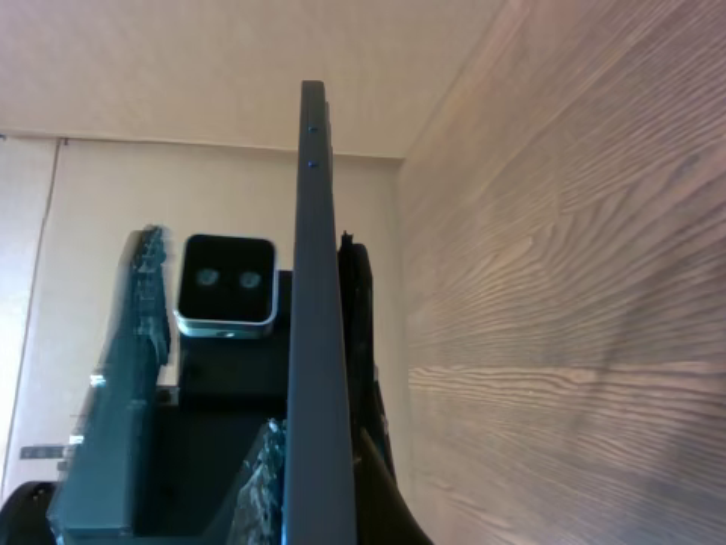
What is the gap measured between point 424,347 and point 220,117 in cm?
49.1

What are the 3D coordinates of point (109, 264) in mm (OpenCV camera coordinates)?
(-446, -15, 834)

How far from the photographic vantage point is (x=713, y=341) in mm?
287

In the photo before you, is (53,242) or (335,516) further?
(53,242)

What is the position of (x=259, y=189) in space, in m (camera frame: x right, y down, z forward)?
(-0.202, -0.160, 0.939)

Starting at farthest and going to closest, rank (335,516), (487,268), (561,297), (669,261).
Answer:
(487,268) > (561,297) > (669,261) > (335,516)

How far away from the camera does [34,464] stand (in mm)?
743

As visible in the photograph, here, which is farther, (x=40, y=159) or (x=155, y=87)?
(x=40, y=159)

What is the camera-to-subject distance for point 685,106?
0.302m

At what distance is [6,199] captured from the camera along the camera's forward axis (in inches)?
31.44

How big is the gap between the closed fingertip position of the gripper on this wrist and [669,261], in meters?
0.298

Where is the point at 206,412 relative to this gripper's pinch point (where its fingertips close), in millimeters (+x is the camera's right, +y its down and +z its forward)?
(-49, 15, 77)

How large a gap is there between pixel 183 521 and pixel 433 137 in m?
0.689

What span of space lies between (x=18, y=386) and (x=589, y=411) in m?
0.829

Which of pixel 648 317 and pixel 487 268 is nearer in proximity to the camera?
pixel 648 317

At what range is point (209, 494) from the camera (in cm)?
14.4

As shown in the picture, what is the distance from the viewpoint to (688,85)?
0.984ft

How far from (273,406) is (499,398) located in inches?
16.42

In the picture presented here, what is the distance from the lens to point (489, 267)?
0.564 metres

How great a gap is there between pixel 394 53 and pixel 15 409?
79.3 cm

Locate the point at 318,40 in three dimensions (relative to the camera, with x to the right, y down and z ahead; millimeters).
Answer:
(-54, -279, 584)

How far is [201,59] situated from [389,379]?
0.619m

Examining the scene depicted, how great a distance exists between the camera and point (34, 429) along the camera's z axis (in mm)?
757

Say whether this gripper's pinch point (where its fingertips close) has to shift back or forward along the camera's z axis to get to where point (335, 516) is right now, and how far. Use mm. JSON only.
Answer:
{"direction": "back", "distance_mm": 31}

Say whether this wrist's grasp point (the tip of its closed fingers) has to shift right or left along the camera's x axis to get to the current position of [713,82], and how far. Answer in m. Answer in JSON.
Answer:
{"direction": "right", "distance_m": 0.202}

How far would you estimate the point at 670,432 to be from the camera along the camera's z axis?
0.316 metres

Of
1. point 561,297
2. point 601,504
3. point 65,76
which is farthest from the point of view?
point 65,76
